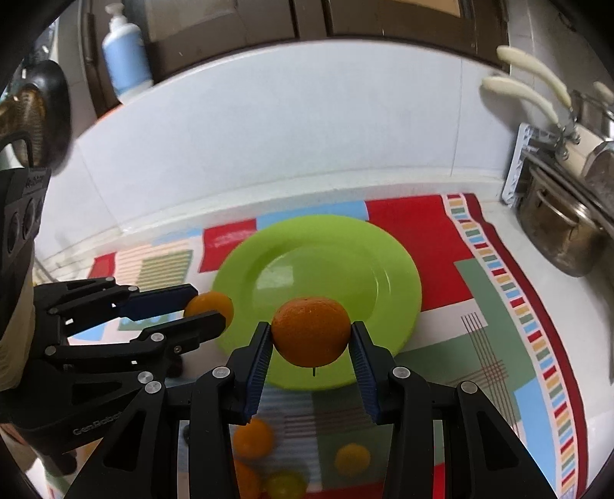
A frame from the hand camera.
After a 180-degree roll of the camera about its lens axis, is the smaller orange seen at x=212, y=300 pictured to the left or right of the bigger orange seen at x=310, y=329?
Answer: right
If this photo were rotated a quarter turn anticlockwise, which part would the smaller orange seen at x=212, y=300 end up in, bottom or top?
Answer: bottom
